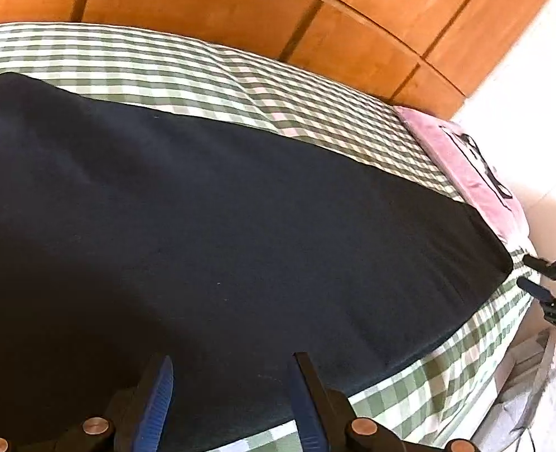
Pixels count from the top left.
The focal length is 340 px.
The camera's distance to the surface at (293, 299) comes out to 19.4 centimeters.
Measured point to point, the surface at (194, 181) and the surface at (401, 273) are 17.5 centimeters apart.
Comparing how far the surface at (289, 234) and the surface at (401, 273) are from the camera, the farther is the surface at (401, 273).
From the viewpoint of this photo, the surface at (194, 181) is 21.8 centimeters away.
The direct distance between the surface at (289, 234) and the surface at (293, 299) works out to 5.0 centimeters.
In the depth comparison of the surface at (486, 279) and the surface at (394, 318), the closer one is the surface at (394, 318).
